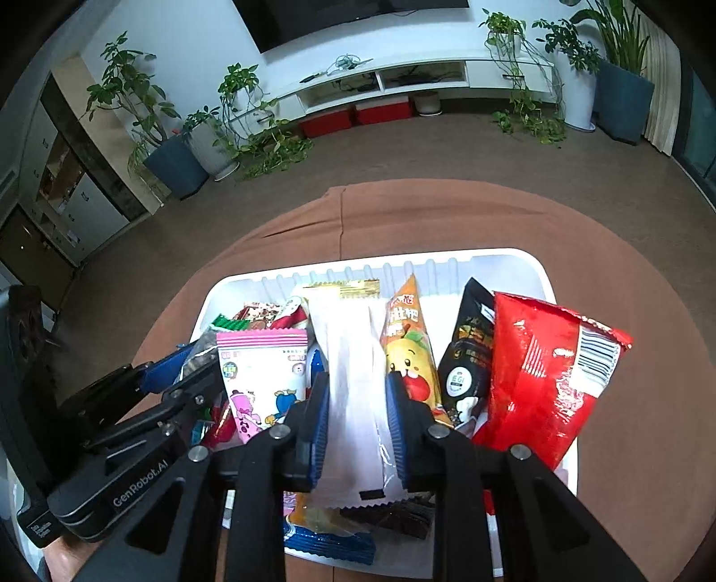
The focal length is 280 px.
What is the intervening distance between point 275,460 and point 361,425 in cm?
5.2

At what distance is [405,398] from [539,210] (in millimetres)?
244

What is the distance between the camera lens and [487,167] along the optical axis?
1.042 meters

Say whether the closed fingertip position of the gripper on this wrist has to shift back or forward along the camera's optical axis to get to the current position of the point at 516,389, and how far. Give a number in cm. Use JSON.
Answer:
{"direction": "back", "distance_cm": 2.4}

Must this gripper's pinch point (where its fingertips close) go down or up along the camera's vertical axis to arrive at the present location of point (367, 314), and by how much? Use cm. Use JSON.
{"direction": "up", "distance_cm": 3.4}

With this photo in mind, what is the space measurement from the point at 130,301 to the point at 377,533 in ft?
7.066

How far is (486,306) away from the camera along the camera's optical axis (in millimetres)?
145

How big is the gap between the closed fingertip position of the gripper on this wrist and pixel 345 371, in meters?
0.011

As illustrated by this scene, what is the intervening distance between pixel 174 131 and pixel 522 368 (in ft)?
8.274

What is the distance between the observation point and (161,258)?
155.8 centimetres

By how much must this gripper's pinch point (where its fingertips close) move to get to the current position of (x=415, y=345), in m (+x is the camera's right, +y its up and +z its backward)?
(0.028, 0.017, -0.016)

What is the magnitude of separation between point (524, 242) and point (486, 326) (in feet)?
0.403

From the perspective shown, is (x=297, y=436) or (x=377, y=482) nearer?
(x=297, y=436)

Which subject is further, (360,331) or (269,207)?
(269,207)

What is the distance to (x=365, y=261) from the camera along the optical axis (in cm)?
19.9

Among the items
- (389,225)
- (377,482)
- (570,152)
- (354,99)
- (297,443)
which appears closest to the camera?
(297,443)

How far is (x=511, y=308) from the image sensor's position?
0.118m

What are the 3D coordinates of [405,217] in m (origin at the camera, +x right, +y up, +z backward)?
(0.044, 0.091, -0.256)

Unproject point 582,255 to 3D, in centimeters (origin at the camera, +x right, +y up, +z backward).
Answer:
(20.0, 5.0, -18.3)

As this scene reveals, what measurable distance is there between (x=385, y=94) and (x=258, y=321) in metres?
1.796

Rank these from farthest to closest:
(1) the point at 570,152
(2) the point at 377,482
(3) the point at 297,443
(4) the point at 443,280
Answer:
(1) the point at 570,152 > (4) the point at 443,280 > (2) the point at 377,482 > (3) the point at 297,443

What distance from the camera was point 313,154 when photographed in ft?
5.082

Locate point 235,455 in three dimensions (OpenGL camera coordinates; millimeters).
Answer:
(-39, -45, -70)

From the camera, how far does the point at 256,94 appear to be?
4.521ft

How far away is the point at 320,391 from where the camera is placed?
0.107 m

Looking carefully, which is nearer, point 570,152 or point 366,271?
point 366,271

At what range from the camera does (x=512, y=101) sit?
3.571ft
